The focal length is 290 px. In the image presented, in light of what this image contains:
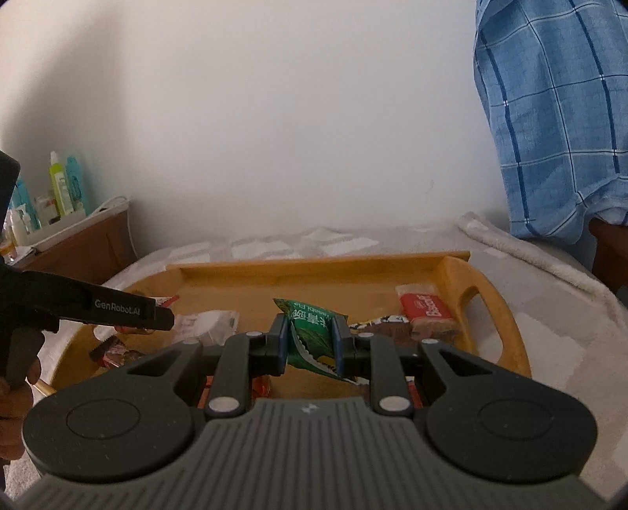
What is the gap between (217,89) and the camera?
1.688 feet

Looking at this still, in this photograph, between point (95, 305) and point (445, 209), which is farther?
point (445, 209)

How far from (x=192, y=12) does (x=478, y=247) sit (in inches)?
28.56

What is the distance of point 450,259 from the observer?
10.54 inches

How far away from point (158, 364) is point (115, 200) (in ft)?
2.50

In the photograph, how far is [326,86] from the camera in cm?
47.3

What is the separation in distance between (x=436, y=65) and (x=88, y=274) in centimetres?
81.2

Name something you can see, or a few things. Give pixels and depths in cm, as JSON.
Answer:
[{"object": "green snack packet", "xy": [310, 334], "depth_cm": 12.2}, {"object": "Biscoff biscuit", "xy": [426, 310], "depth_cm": 20.5}]

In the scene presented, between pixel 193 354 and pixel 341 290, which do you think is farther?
pixel 341 290

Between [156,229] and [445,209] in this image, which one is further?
[156,229]

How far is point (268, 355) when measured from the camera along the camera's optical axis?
9.1 centimetres

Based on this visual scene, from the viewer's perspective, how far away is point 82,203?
624 millimetres

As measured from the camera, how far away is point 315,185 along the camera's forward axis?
552 mm

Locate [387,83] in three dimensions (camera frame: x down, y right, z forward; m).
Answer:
(-0.291, 0.136, 0.444)

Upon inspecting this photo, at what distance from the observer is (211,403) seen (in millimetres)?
56

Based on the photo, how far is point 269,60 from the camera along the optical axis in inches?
18.59

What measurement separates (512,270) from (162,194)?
708mm

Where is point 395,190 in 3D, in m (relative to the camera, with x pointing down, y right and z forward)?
(-0.108, 0.158, 0.519)
